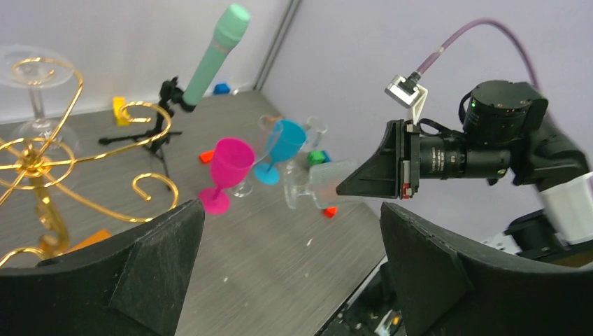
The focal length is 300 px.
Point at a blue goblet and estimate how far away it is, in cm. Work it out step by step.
Pixel: (293, 136)
Edge pixels: (265, 184), (296, 123)
Span in the image = sqrt((296 - 265)^2 + (184 - 123)^2) = 68 px
Real span: about 18.5 cm
Depth = focal length * real span / span in the image = 300 * 18.5 / 68 = 81.6 cm
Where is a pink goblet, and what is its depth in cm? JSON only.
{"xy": [227, 168], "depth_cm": 57.0}
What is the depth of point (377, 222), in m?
0.907
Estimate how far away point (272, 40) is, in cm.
101.3
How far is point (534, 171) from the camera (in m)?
0.344
